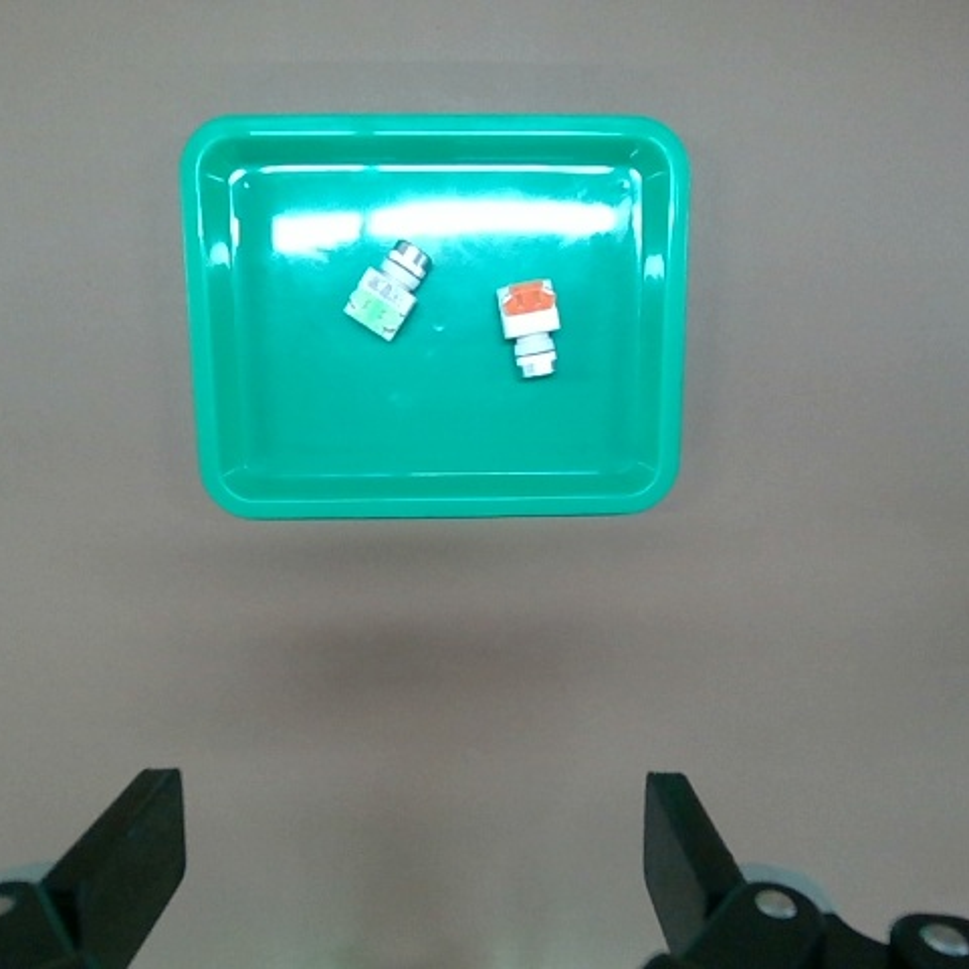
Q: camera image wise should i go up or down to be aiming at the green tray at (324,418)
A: up
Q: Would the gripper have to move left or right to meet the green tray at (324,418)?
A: left
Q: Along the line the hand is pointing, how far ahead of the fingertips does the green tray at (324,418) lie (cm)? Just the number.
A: 40.6
